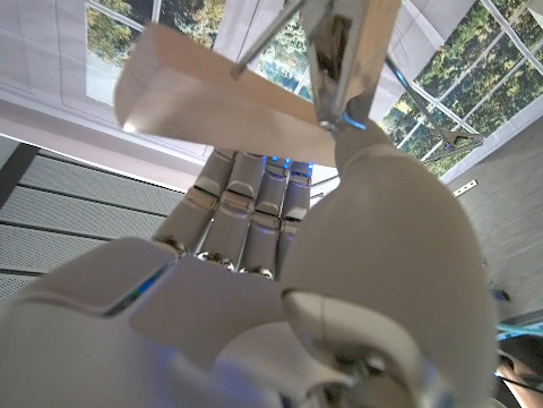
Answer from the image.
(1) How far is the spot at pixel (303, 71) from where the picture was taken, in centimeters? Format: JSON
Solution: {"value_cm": 62.5}
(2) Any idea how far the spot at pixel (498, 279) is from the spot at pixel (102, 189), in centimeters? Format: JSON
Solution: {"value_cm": 241.7}
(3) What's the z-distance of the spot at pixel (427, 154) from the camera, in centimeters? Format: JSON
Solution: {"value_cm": 83.4}
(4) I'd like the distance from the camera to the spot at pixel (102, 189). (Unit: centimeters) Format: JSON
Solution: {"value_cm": 146.2}
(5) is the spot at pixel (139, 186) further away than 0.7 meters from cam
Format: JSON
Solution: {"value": true}
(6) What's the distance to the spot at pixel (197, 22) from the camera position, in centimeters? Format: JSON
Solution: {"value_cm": 54.4}
